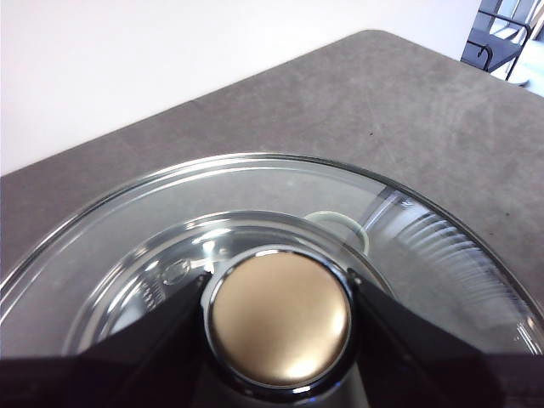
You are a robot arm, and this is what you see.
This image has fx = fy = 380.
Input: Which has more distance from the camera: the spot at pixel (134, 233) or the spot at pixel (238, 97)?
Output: The spot at pixel (238, 97), I'd say.
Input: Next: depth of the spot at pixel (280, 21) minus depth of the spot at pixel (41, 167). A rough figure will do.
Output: by 17 centimetres
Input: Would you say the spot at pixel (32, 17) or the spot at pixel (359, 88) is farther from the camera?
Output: The more distant is the spot at pixel (359, 88).
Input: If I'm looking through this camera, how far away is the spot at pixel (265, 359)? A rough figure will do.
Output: The camera is 10 centimetres from the spot at pixel (265, 359).
